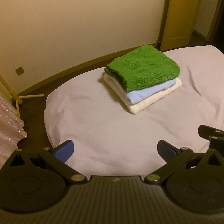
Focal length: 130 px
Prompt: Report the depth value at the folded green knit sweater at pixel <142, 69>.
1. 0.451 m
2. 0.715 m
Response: 1. 0.451 m

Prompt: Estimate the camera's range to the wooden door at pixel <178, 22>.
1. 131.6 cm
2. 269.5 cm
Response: 1. 131.6 cm

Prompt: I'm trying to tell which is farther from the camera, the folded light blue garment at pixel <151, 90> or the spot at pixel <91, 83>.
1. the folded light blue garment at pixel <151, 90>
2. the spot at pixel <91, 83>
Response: 2. the spot at pixel <91, 83>

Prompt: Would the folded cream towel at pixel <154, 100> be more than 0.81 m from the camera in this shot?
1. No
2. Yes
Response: 1. No

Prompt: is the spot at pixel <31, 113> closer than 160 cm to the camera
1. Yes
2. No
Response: 1. Yes

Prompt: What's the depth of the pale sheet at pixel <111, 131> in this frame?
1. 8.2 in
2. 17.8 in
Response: 2. 17.8 in

